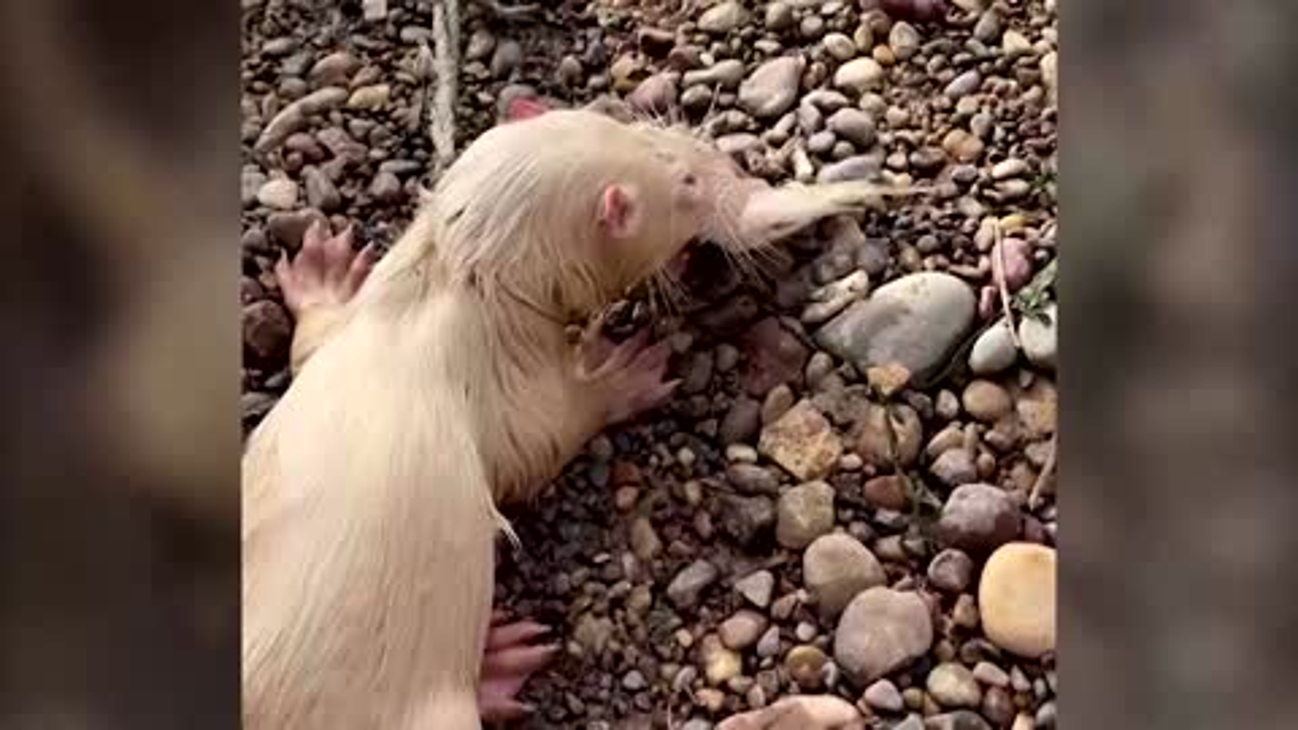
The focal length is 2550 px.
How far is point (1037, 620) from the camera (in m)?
1.501
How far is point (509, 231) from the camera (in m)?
1.597
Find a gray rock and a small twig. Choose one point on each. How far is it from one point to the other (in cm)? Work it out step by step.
Gray rock: pixel (904, 325), depth ≈ 155.9 cm
Small twig: pixel (1001, 282), depth ≈ 154.6 cm
Gap in the image plane ≈ 6.3 cm
Depth gap = 155.9 − 154.6 = 1.3 cm
Distance = √(gap in the image plane² + depth gap²) = √(6.3² + 1.3²) = 6.4 cm
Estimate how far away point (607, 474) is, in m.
1.608
